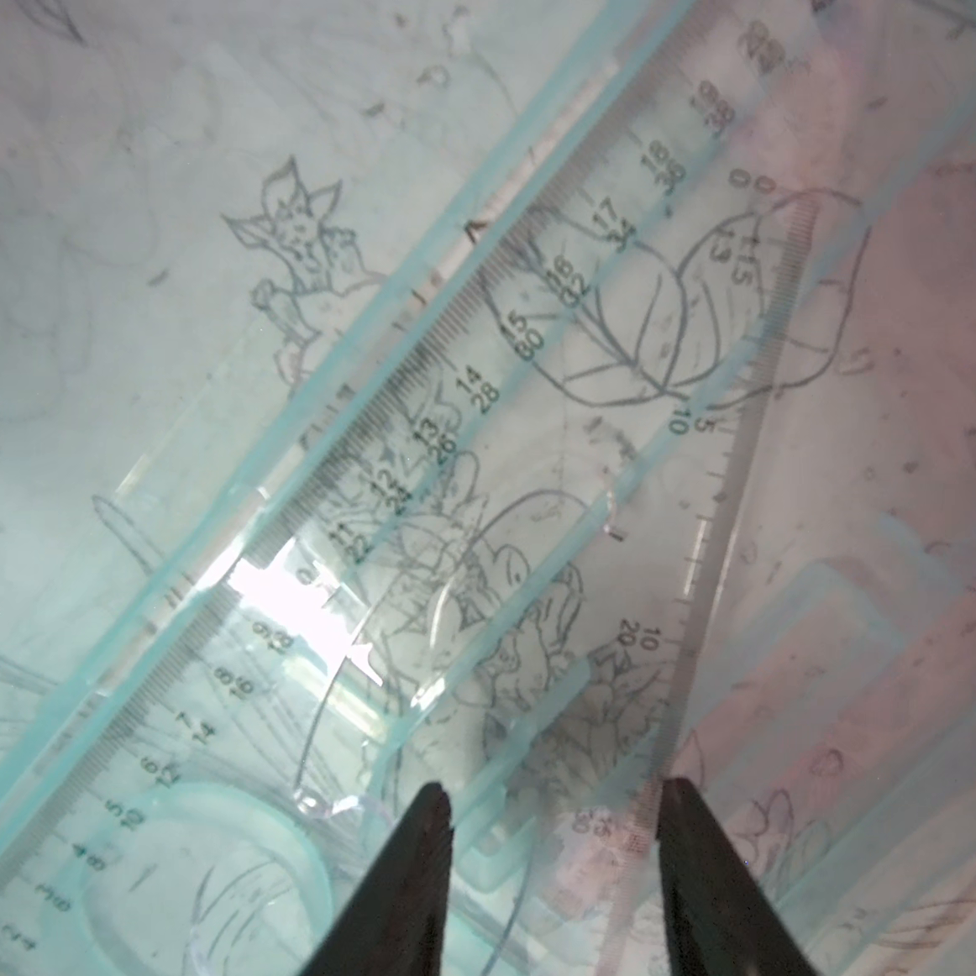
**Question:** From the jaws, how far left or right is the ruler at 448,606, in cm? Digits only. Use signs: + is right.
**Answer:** -2

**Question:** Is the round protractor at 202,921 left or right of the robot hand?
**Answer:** left

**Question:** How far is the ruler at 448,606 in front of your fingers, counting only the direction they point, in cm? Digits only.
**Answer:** 2

